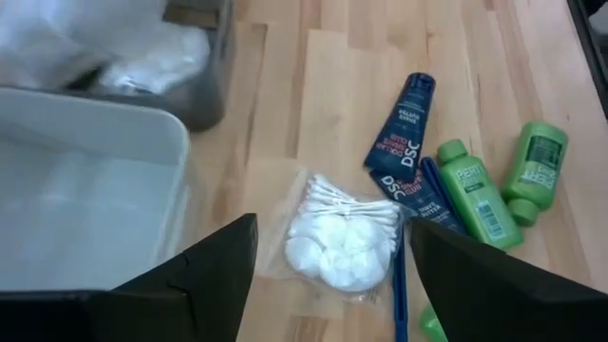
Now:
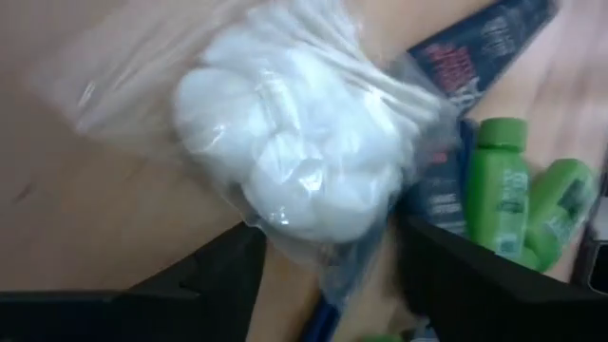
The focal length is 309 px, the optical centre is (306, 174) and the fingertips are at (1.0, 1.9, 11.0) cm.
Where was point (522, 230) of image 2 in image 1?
[495, 194]
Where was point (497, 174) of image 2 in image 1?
[455, 175]
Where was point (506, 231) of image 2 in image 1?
[479, 200]
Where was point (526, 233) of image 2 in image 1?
[504, 192]
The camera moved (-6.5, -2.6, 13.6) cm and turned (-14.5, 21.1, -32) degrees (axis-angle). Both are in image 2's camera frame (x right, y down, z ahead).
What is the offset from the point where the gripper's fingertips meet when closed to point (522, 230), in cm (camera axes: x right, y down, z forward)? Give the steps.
Match in image 1: (495, 194)
Lens distortion: small
Corrected for the turn = (495, 194) rotated by (14.5, -21.1, 32) degrees = (352, 176)
Parallax in x = 352 - 522 = -170 px
Pixels from centre = 352 - 306 = 46 px
Depth = (focal length * move right - pixels from centre * move ahead) / parallax = (309 * (-6.5) - 46 * 13.6) / (-170) = (-2008.5 - 625.6) / (-170) = -2634.1 / (-170) = 15.5 cm
Right of the camera: about 11.0 cm
Down from the camera: about 2.9 cm
From the fingertips = (right, down, depth) - fingertips = (11.0, 2.9, 15.5) - (1.0, 1.9, 11.0) = (10.0, 1.0, 4.5) cm
Is that point where the fingertips would close? no
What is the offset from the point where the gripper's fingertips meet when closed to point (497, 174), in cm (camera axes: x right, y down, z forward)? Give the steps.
Match in image 1: (455, 175)
Lens distortion: small
Corrected for the turn = (455, 175) rotated by (14.5, -21.1, 32) degrees = (336, 145)
Parallax in x = 336 - 497 = -161 px
Pixels from centre = 336 - 306 = 30 px
Depth = (focal length * move right - pixels from centre * move ahead) / parallax = (309 * (-6.5) - 30 * 13.6) / (-161) = (-2008.5 - 408) / (-161) = -2416.5 / (-161) = 15.0 cm
Right of the camera = (x - centre x) * depth / focal length = (497 - 306) * 15.0 / 309 = 9.3 cm
Down from the camera = (y - centre y) * depth / focal length = (174 - 174) * 15.0 / 309 = 0.0 cm
From the fingertips = (right, down, depth) - fingertips = (9.3, 0.0, 15.0) - (1.0, 1.9, 11.0) = (8.3, -1.9, 4.0) cm
Is that point where the fingertips would close? no
